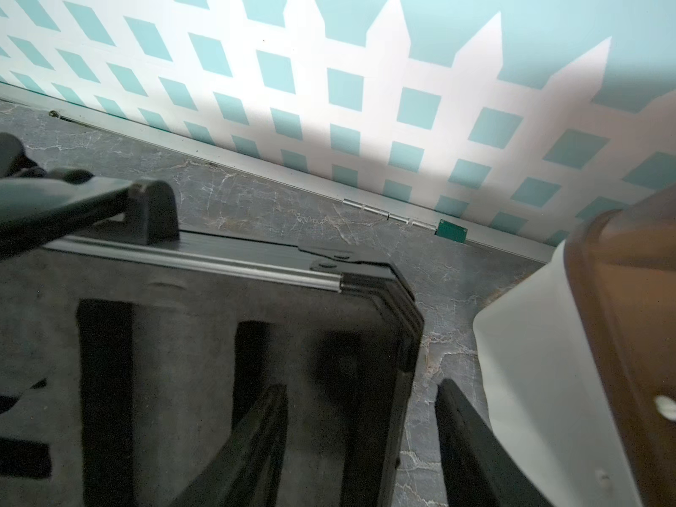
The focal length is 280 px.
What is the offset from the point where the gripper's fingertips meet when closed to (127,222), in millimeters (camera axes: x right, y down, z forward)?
(-77, -58, 4)

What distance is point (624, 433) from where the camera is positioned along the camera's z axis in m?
0.092

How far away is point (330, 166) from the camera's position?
31.1 cm

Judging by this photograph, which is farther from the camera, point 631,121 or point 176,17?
point 176,17

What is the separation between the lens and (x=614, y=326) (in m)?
0.097

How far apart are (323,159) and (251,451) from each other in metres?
0.270

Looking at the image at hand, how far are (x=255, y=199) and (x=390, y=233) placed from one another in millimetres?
142

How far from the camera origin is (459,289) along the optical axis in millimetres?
253

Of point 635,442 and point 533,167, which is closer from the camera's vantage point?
point 635,442

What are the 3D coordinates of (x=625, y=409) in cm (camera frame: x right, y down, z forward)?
(9.9, 5.0, 9.2)

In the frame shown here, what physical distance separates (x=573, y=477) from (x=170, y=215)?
7.82 inches

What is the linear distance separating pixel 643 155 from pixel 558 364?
174 millimetres

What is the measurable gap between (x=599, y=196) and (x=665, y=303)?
19.8 centimetres

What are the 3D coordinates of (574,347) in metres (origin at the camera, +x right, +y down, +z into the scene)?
(0.100, 0.037, 0.113)

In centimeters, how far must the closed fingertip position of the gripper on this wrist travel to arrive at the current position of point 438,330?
16.6

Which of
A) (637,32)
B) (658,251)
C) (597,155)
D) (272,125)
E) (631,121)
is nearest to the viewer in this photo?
(658,251)

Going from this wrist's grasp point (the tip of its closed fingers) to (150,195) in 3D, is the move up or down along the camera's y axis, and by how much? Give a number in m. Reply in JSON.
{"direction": "up", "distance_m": 0.066}

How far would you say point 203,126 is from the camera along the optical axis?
1.084ft

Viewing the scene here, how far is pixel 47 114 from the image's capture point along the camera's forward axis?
350mm

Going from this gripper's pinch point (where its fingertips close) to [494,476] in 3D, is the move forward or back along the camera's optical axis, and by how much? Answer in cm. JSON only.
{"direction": "back", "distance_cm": 4.0}

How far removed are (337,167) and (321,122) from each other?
0.053m

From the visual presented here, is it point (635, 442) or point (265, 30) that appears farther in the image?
point (265, 30)

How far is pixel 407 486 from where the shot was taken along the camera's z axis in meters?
0.203

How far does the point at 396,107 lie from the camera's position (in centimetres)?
22.5

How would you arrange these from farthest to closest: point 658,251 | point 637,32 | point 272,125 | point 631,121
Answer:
point 272,125 → point 631,121 → point 637,32 → point 658,251

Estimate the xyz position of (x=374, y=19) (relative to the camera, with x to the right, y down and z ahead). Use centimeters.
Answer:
(2.4, -14.1, 17.8)

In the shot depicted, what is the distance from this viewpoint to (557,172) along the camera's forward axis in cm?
22.2
